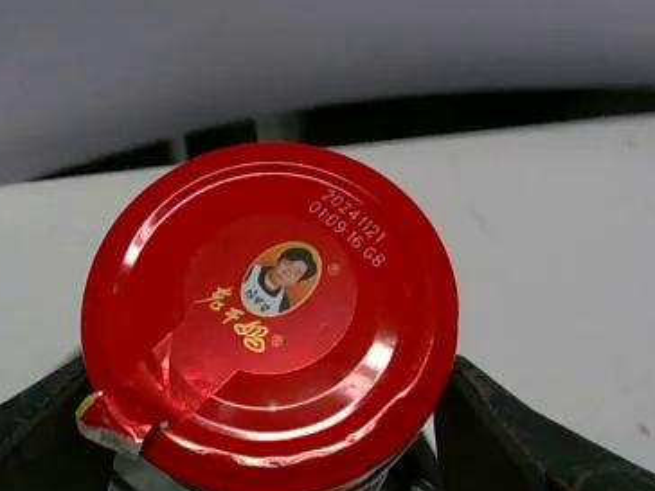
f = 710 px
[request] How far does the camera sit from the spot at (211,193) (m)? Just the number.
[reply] 0.130
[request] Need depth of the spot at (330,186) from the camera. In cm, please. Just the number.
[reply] 13.1
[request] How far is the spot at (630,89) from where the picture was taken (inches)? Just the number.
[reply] 21.3
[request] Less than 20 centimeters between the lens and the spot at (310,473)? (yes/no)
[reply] Yes
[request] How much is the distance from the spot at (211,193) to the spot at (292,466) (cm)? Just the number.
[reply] 5.2
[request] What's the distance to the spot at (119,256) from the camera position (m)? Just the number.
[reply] 0.125
